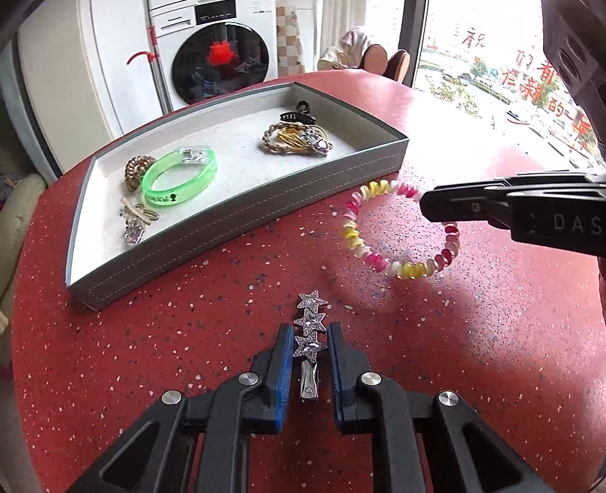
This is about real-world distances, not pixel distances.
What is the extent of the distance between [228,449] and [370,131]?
0.27 meters

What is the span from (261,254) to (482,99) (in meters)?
5.23

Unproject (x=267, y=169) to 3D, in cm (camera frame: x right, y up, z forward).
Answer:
(-3.2, 6.9, 21.7)

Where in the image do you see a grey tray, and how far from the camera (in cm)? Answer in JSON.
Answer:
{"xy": [235, 215], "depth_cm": 15.5}

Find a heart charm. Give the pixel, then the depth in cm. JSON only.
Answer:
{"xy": [322, 144], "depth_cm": 22.4}

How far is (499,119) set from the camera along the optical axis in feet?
9.91

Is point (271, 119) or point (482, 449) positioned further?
point (271, 119)

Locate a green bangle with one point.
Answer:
(180, 181)

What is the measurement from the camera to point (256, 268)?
157 mm

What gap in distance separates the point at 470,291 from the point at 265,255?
5.61 inches

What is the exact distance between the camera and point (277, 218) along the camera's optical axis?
18.3 centimetres

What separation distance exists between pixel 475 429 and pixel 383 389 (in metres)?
0.03

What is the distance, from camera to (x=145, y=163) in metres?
0.21

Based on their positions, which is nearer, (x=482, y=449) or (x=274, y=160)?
(x=482, y=449)

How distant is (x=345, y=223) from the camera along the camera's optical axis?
14.1 cm

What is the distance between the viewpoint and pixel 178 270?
6.17 inches

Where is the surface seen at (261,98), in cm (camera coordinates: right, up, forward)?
(-5.8, 20.3, 30.0)

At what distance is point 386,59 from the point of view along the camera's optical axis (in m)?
0.75

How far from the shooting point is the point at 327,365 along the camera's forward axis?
0.383 ft
